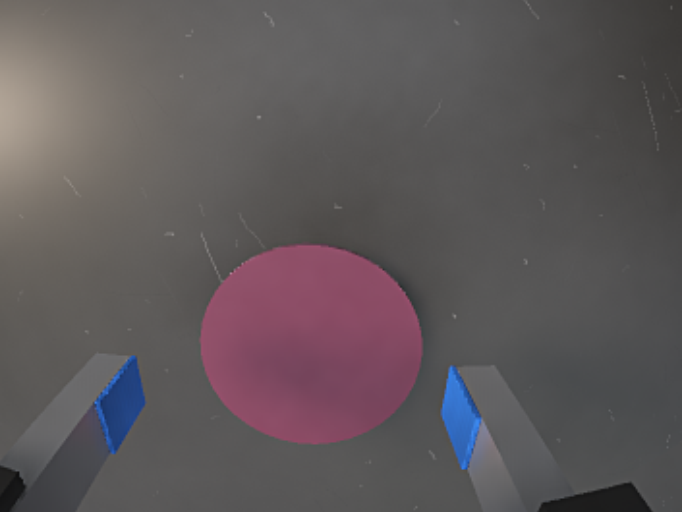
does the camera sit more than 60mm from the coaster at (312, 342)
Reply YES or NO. YES.
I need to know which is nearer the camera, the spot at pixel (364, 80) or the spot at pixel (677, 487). spot at pixel (364, 80)
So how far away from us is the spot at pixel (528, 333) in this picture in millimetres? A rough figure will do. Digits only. 163
